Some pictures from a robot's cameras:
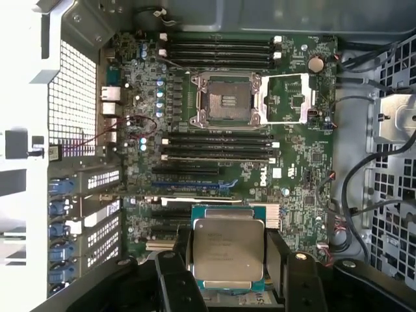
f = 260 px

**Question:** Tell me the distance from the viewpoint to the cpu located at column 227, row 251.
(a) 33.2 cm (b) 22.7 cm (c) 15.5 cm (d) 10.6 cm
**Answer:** c

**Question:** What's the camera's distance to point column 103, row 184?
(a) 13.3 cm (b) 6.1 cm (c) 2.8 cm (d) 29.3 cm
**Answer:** d

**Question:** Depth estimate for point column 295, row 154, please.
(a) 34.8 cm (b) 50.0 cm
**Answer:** a

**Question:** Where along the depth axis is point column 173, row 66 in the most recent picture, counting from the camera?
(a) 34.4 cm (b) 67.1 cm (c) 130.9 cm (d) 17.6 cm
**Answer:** a

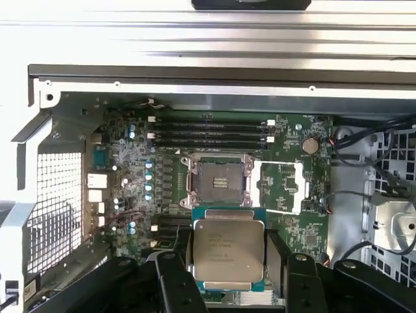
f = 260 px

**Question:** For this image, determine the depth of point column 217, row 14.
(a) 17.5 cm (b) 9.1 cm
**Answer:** a

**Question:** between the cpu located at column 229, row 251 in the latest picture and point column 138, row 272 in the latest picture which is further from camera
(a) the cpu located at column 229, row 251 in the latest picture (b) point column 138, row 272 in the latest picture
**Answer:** a

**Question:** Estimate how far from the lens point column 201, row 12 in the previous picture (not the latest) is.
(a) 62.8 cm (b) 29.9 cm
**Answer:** b

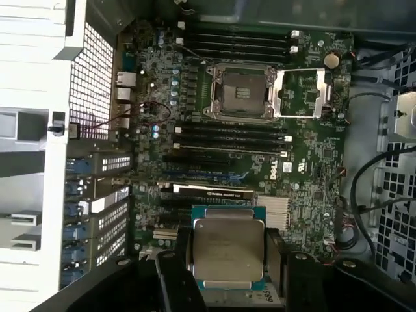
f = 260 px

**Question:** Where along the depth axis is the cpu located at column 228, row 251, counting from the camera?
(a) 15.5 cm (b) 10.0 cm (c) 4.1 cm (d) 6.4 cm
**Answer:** a

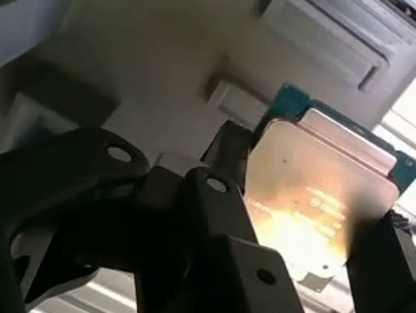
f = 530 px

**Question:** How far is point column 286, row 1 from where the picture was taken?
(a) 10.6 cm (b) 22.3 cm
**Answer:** b

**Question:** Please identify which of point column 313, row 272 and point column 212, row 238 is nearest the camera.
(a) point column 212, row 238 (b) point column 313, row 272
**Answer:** a

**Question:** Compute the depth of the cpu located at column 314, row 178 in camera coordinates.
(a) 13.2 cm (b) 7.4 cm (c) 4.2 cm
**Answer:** a

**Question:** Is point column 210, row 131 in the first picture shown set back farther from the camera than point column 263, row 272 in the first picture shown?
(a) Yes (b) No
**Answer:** a

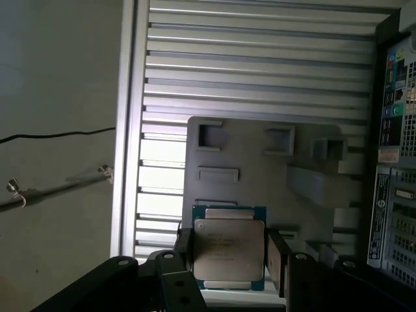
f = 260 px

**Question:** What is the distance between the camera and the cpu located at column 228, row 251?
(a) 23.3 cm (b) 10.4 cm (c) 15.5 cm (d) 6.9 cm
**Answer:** c

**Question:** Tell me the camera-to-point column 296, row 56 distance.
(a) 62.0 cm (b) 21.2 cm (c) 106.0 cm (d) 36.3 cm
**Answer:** d

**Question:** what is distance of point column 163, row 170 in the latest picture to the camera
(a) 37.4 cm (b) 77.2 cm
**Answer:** a

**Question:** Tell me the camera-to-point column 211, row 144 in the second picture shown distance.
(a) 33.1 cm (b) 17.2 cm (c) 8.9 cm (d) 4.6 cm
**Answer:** a

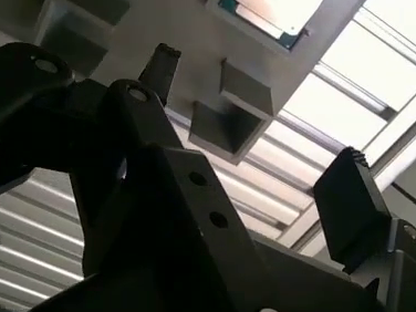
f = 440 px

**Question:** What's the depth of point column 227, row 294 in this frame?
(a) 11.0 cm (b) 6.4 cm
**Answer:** b

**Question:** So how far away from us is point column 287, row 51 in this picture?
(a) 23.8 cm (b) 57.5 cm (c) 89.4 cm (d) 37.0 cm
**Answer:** a

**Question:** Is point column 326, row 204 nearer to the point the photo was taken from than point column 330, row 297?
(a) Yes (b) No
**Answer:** b

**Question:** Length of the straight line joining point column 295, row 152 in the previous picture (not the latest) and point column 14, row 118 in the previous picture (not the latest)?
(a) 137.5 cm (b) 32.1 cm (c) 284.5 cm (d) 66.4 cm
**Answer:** a

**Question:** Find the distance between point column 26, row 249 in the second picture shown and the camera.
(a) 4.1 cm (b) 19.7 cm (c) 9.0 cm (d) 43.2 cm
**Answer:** b

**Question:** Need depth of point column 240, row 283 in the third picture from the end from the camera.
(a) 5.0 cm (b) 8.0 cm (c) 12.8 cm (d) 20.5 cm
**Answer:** b

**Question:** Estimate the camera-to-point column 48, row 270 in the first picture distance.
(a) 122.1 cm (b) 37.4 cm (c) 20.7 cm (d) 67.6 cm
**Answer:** c

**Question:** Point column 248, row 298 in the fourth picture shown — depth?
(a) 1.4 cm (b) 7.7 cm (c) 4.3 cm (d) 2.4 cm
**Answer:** b

